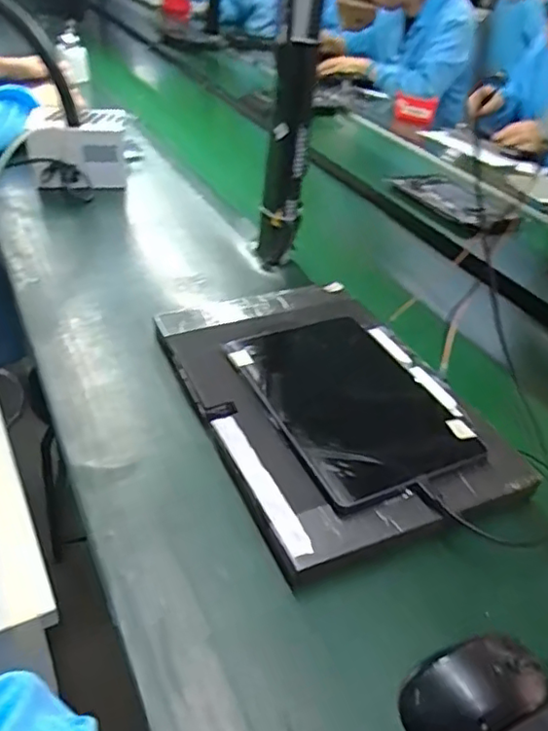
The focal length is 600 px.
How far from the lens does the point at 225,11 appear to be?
8.063 ft

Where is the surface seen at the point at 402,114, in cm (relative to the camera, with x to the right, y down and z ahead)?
(34.1, -66.5, 158.6)

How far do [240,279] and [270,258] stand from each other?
0.175 feet

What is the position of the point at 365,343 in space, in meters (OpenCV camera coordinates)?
(0.103, -0.025, 0.670)

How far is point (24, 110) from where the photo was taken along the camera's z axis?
1.047 metres

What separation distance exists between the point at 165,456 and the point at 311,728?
271 millimetres

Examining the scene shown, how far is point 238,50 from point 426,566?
7.457 feet

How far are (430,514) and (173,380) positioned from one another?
0.296m

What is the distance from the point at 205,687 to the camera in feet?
1.314

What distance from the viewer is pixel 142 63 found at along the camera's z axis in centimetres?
204.4

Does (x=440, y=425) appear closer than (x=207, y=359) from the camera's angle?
Yes

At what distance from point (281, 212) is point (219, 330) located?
226 mm

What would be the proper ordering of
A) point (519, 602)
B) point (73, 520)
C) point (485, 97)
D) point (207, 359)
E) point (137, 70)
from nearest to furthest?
point (519, 602)
point (207, 359)
point (73, 520)
point (485, 97)
point (137, 70)

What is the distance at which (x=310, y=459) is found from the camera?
530 mm

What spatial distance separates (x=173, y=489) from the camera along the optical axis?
1.773 ft

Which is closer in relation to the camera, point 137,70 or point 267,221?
point 267,221

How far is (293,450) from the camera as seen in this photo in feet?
1.779

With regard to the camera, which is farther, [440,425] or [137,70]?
[137,70]

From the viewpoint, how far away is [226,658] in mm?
419

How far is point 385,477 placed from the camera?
1.704 feet

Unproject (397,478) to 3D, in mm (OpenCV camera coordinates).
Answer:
(109, 99, 520)

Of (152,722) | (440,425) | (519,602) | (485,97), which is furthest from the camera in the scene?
(485,97)

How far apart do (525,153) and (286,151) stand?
39.64 inches
